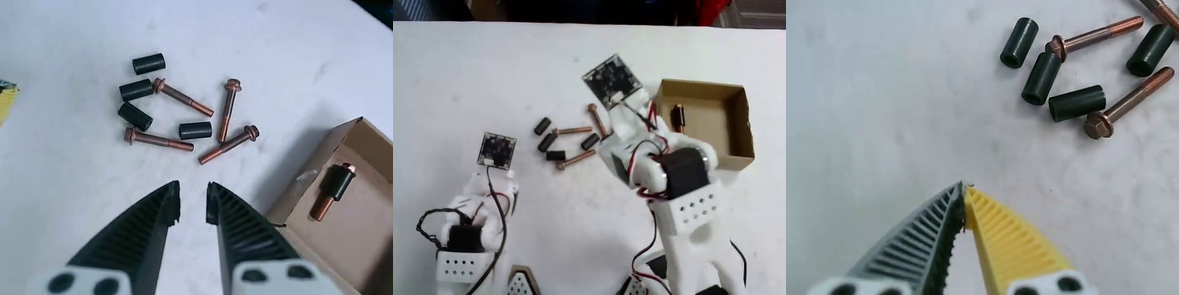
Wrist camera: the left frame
**Question:** How long is the sleeve at (x=195, y=130), as best you can tell?
1. 1.2 centimeters
2. 2.5 centimeters
3. 3.6 centimeters
4. 1.7 centimeters
**Answer:** 3.

**Question:** Please work out how wide the sleeve at (x=195, y=130) is. Answer in cm.
**Answer:** 1.7 centimeters

**Question:** Can you tell how far the sleeve at (x=195, y=130) is from the camera?
1. 47.1 centimeters
2. 115.6 centimeters
3. 30.0 centimeters
4. 73.8 centimeters
**Answer:** 3.

